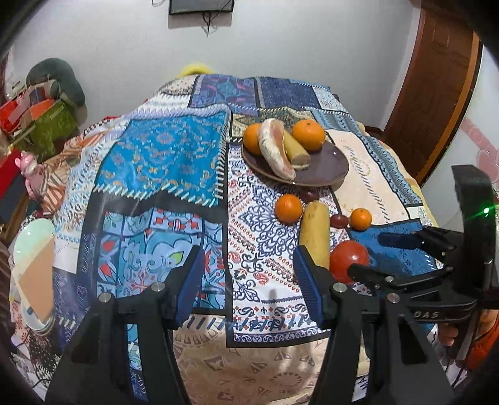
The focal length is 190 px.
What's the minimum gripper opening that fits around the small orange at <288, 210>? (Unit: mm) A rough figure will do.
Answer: 36 mm
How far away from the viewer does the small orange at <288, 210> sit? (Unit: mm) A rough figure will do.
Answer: 236 mm
